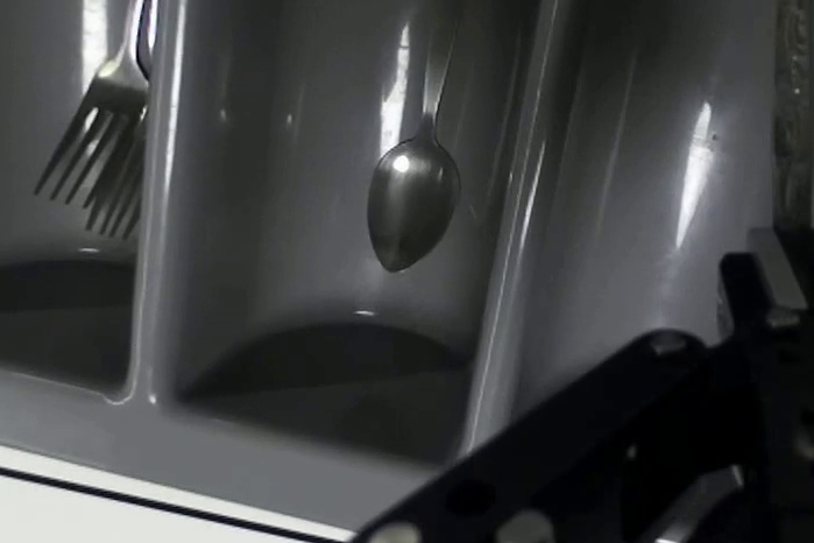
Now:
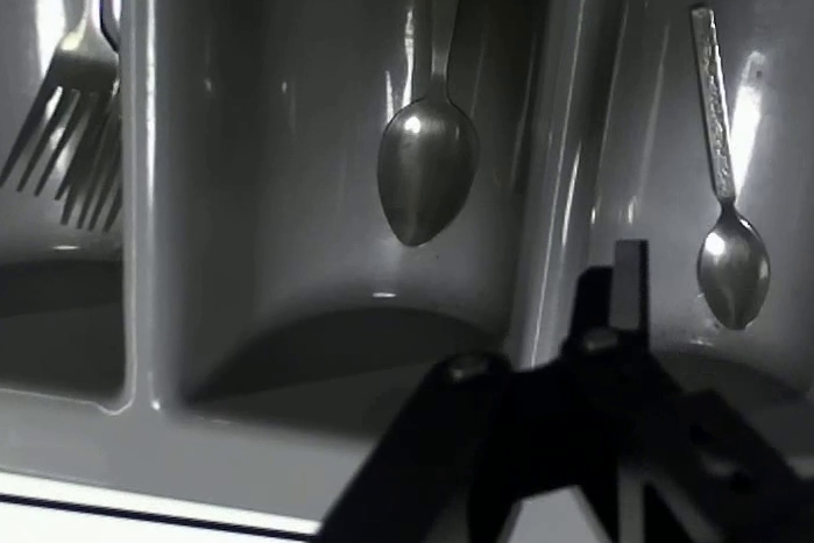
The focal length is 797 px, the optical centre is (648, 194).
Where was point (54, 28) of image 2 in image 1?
[95, 57]
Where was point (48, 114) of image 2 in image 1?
[84, 131]
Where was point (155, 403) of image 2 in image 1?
[152, 397]
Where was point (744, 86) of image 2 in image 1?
[699, 147]
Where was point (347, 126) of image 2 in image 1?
[343, 159]
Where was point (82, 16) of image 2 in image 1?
[120, 48]
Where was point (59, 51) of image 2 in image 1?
[98, 77]
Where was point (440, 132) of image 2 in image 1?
[425, 171]
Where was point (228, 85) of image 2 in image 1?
[239, 121]
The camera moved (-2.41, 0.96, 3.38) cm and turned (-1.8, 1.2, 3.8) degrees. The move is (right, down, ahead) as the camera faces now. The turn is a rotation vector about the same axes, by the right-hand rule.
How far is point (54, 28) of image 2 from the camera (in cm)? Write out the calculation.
Match in image 1: (95, 57)
Lens distortion: small
Corrected for the turn = (95, 57) rotated by (1.8, -1.2, -3.8) degrees = (58, 67)
Disparity in y = 67 − 28 = 39 px
Pixels from centre = 67 − 194 = -127 px
Depth = (focal length × move down − pixels from centre × move ahead) / disparity = (797 × 0.96 − (-127) × 3.38) / 39 = (765.12 − (-429.26)) / 39 = 1194.38 / 39 = 30.6 cm
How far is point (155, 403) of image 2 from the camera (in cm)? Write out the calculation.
Match in image 1: (152, 397)
Lens distortion: small
Corrected for the turn = (152, 397) rotated by (1.8, -1.2, -3.8) degrees = (147, 406)
Disparity in x = 147 − 155 = -8 px, too small to triangulate
Depth ≈ 25.0 cm
